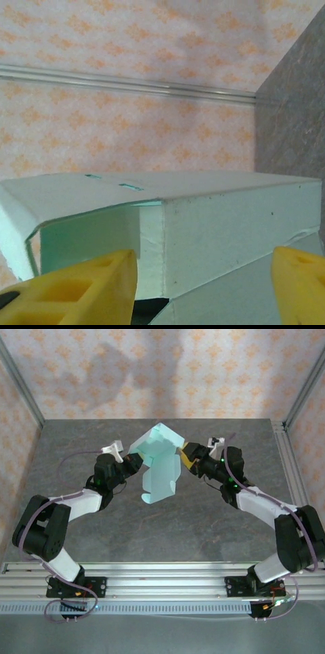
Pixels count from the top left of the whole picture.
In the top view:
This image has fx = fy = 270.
<question>Check the distance from my fingertips to the box near (x=233, y=231). Round it.</question>
<answer>4 cm</answer>
